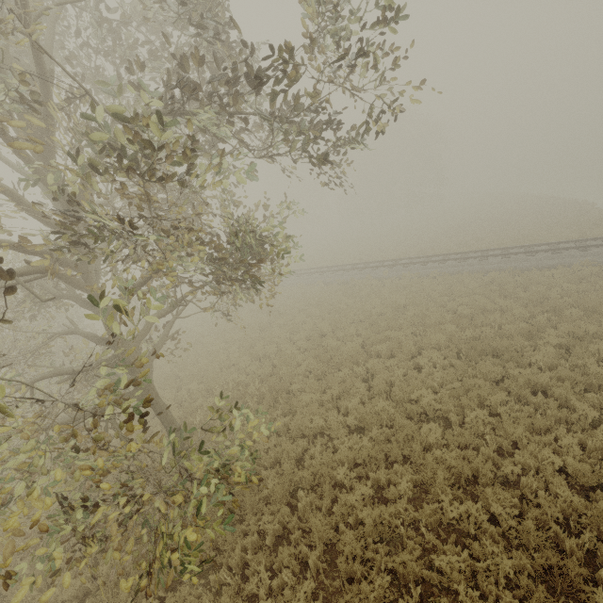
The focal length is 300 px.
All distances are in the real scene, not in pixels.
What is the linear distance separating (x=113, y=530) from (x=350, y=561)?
4.25m

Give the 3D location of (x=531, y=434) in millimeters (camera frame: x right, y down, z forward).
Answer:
(5381, 3114, 7043)

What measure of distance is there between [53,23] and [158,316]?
6.98 metres

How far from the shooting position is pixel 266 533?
268 inches

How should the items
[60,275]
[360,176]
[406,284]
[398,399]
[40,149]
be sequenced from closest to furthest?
[40,149]
[60,275]
[398,399]
[406,284]
[360,176]

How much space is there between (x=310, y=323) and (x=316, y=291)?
6402 millimetres

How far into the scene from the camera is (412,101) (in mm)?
4805

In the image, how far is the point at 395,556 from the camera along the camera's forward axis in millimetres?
5336

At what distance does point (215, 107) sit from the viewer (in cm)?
789

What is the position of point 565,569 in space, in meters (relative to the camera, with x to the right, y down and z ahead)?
(4.11, 4.17, 4.69)

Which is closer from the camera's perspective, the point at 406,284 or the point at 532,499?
the point at 532,499

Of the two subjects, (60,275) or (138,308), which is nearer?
(60,275)

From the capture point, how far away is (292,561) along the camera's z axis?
5777 millimetres

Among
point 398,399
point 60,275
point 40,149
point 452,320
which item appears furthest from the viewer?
point 452,320

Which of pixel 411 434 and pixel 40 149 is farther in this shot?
pixel 411 434

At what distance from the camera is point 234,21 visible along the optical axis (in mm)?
4273

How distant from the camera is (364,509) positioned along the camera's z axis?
6.49m

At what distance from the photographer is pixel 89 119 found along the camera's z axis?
3.44 m

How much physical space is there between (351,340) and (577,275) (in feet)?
36.5

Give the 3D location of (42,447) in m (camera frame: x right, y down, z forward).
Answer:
(-3.37, 1.90, 3.93)

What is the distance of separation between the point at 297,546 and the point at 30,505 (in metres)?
4.70

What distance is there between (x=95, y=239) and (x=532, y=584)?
8.00 meters
